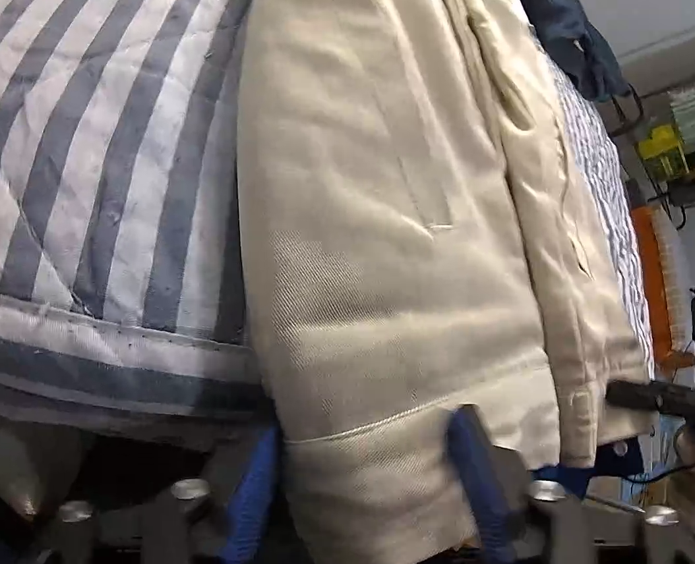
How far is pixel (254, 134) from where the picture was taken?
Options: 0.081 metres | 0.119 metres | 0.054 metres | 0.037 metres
0.119 metres
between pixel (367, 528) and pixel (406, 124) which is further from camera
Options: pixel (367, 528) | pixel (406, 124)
pixel (406, 124)
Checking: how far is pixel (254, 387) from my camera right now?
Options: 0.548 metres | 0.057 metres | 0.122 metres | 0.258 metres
0.122 metres
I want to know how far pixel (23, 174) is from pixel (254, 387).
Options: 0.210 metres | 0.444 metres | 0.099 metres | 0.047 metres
0.099 metres
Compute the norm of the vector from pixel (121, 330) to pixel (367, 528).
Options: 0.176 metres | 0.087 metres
0.087 metres
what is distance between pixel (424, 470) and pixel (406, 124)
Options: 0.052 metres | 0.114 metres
0.114 metres
